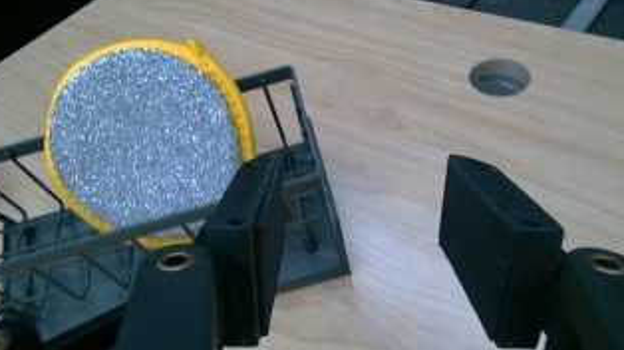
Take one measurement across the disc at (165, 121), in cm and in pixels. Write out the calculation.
Physical size ≈ 11.4 cm
Opposite edges: (44, 156), (243, 100)
Apparent size = √((243 - 44)² + (156 - 100)²) = 207 px
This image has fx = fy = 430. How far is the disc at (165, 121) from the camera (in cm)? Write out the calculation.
Distance = focal length · physical size / apparent size = 430 · 11.4 / 207 = 23.7 cm
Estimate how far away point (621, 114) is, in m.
0.326
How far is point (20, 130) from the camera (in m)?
0.443
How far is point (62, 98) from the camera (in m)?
0.231
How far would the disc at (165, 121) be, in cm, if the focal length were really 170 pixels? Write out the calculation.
Distance = focal length · physical size / apparent size = 170 · 11.4 / 207 = 9.4 cm
